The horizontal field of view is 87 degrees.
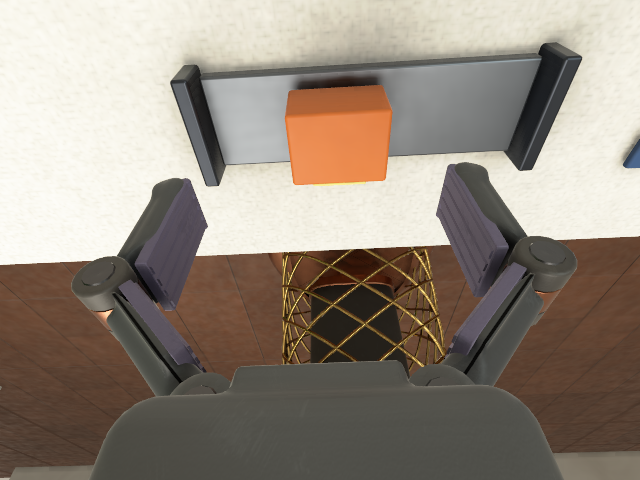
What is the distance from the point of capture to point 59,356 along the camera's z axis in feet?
6.39

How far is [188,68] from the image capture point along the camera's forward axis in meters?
0.20

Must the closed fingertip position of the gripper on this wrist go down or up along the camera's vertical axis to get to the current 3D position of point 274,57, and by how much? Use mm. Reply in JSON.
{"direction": "up", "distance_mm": 89}

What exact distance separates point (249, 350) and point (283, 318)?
4.015 ft

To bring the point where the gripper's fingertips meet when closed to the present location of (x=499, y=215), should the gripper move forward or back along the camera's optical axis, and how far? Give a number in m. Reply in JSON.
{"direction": "back", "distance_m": 0.033}

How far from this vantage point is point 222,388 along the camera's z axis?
6.9 centimetres

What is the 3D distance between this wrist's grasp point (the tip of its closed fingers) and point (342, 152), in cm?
6.2

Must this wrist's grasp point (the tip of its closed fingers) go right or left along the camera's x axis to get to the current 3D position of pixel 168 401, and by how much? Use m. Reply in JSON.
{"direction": "left", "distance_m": 0.025}

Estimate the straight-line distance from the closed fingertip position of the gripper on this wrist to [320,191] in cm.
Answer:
13.1

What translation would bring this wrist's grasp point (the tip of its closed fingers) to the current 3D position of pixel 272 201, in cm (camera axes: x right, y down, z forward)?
(-3.8, -1.3, 13.6)

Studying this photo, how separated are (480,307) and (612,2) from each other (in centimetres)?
21.1

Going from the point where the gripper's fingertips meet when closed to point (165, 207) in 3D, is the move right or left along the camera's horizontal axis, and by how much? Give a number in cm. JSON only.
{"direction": "left", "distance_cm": 5.2}

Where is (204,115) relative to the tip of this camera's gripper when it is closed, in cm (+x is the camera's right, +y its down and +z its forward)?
(-7.0, -5.8, 7.1)

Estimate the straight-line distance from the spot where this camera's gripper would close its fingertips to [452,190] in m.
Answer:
0.05

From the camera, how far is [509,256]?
0.332ft

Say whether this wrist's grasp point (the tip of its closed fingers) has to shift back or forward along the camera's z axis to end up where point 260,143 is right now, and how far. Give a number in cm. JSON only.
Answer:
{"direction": "forward", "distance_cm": 9.2}

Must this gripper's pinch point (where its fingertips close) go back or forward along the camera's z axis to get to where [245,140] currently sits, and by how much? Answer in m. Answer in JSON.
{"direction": "forward", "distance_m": 0.090}

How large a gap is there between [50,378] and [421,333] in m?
2.40

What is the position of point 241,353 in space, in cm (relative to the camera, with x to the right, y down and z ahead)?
(-45.4, 65.6, 194.7)

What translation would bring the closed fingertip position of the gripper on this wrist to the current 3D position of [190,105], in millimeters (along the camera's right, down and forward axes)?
(-73, -58, 55)
